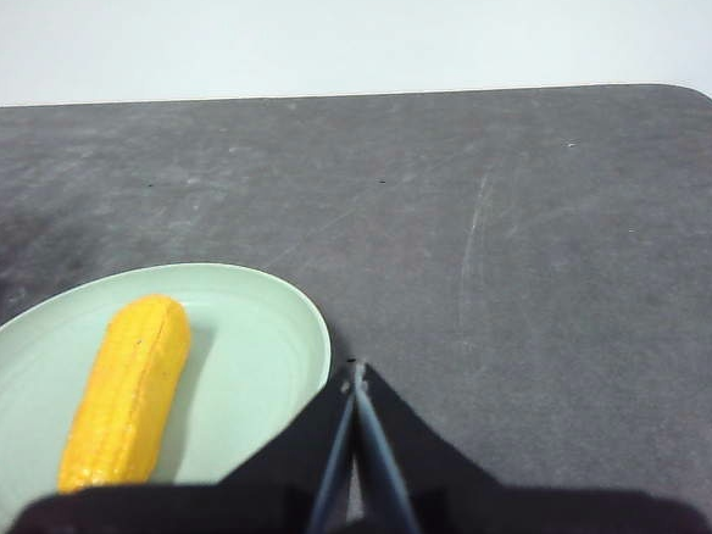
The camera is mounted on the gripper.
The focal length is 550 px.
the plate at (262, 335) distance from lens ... 326 millimeters
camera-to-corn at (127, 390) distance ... 248 millimeters
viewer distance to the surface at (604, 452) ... 251 millimeters
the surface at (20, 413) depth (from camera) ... 289 millimeters
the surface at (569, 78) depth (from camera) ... 724 millimeters
